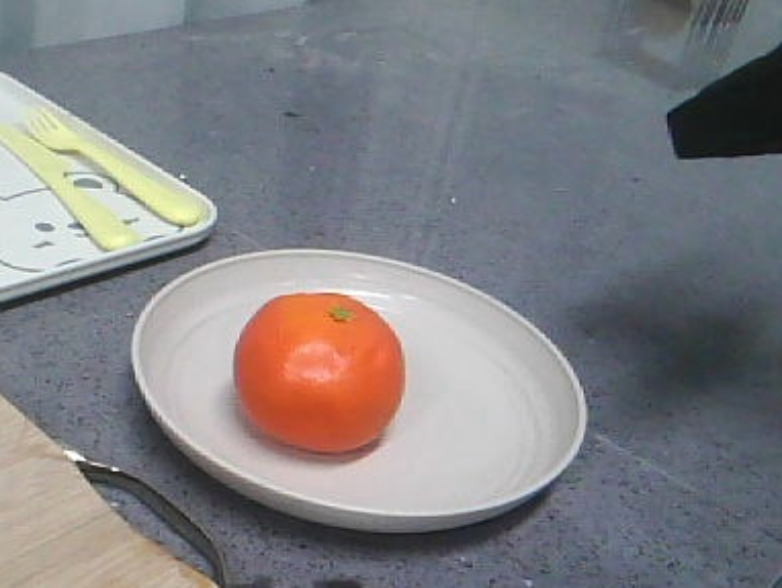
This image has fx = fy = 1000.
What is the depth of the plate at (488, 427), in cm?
42.3
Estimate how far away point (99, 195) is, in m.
0.584
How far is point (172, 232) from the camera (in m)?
0.562
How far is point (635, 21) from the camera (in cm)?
111.8
